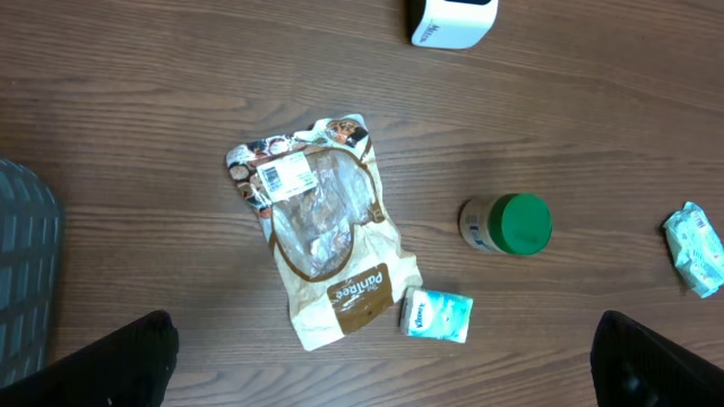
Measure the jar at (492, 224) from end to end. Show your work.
Real size ≈ 9.9 cm
Endpoints: (459, 224), (551, 224)
Apparent size = 551 - 459 = 92 px
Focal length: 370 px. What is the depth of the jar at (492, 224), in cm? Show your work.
Distance = focal length × real size / apparent size = 370 × 9.9 / 92 = 39.8 cm
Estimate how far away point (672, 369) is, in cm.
6.7
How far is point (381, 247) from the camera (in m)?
0.393
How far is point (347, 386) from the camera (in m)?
0.409
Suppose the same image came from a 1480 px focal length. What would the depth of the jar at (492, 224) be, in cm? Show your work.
Distance = focal length × real size / apparent size = 1480 × 9.9 / 92 = 159.3 cm
